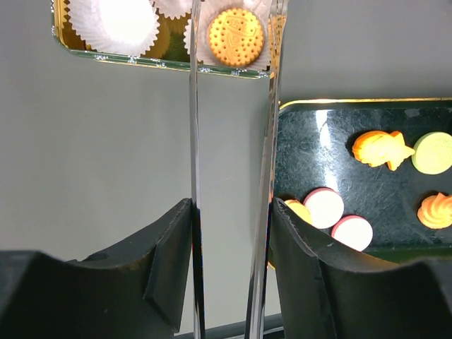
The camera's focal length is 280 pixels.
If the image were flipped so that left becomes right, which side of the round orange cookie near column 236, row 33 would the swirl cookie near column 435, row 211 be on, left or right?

Left.

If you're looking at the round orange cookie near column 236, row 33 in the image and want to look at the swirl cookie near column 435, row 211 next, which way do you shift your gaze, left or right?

Right.

